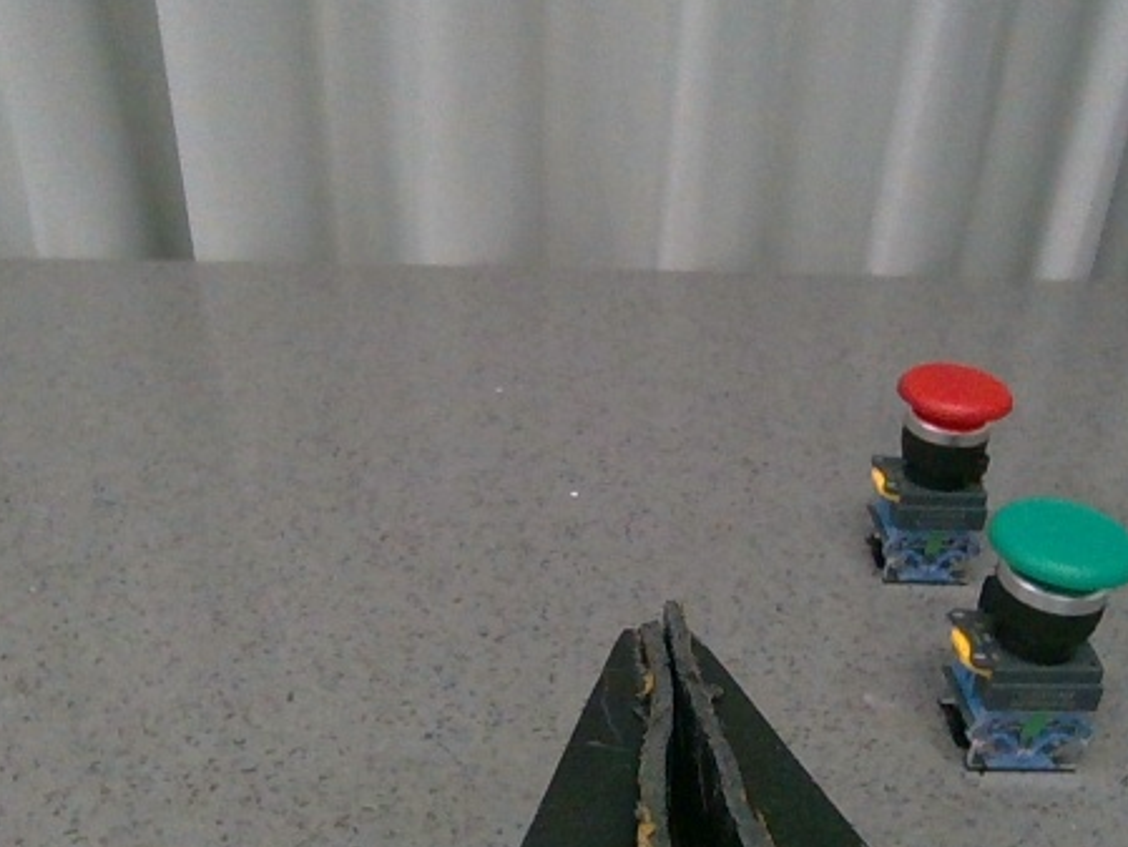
If you read the image row by row starting at the top edge, which of the red-capped push-button at (948,395) or the green-capped push-button at (1066,546) comes up first?
The red-capped push-button.
Moving the green-capped push-button at (1066,546) the least distance sideways to touch a side border, which border, left or right, would it touch?
Right.
